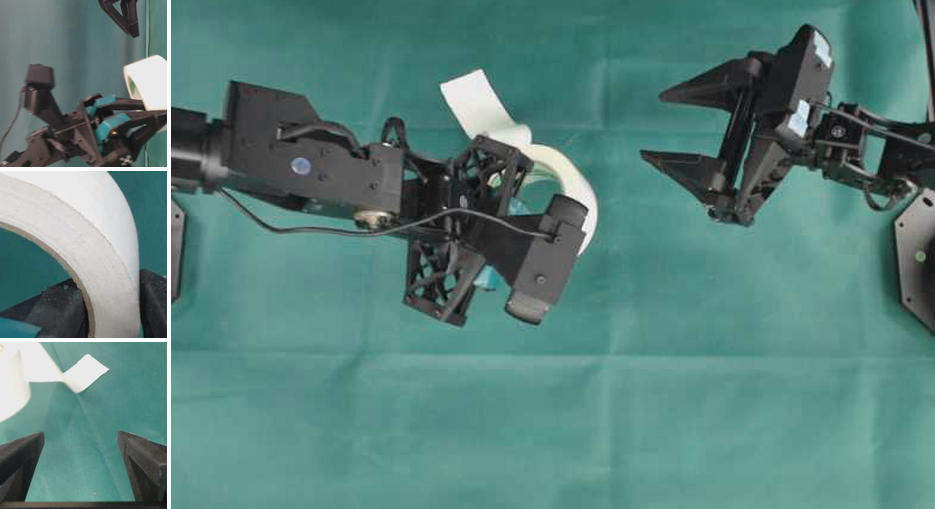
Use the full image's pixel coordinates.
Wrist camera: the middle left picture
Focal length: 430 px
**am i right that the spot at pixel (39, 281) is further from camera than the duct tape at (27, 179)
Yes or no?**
yes

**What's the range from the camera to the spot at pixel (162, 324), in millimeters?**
approx. 103mm

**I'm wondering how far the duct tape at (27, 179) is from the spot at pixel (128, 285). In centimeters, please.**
approx. 4.2cm

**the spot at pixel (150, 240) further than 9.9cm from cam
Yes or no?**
yes

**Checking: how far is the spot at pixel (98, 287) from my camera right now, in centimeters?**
approx. 12.7cm

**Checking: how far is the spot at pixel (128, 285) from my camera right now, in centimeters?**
approx. 12.5cm

